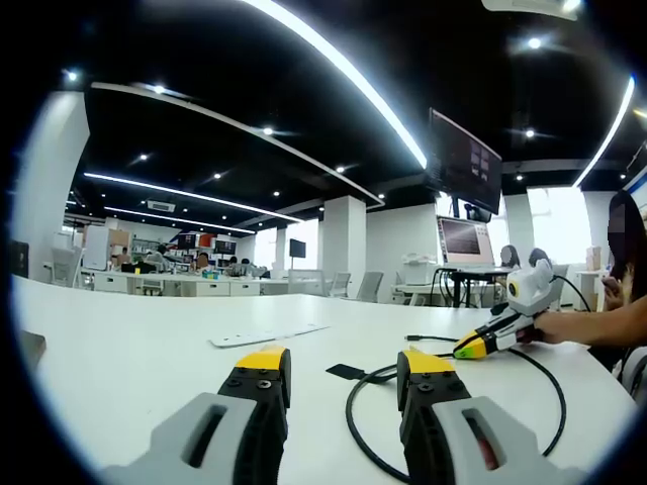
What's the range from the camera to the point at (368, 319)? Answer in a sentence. From the lens, the point at (368, 319) is about 2.0ft away.
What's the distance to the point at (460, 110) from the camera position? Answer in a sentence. From the lens, the point at (460, 110) is about 6.4ft away.
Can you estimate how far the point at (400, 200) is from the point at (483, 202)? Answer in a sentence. Taking depth into account, the point at (483, 202) and the point at (400, 200) are 13.9ft apart.
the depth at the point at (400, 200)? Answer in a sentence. As far as I can tell, the point at (400, 200) is 16.2ft from the camera.
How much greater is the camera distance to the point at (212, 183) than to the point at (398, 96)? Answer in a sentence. The depth offset of the point at (212, 183) relative to the point at (398, 96) is 6.2ft.
